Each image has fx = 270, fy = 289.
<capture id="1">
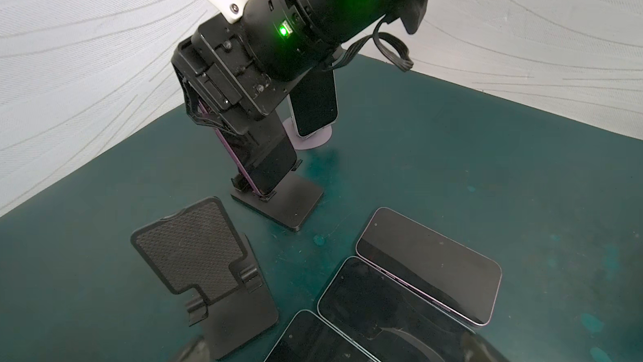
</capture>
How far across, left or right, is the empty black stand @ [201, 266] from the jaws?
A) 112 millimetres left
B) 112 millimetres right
A
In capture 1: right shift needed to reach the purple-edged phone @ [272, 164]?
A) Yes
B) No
B
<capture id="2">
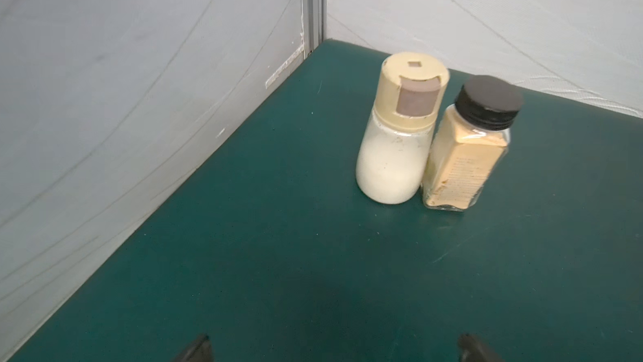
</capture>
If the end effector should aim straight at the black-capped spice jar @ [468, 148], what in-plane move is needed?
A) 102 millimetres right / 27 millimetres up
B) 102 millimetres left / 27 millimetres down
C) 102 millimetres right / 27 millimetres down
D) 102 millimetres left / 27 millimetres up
A
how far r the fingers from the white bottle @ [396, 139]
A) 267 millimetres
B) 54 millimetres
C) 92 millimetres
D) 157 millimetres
D
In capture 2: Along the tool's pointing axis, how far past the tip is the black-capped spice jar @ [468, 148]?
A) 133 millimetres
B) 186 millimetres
A
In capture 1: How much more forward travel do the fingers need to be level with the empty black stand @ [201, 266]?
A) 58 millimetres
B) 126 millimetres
B
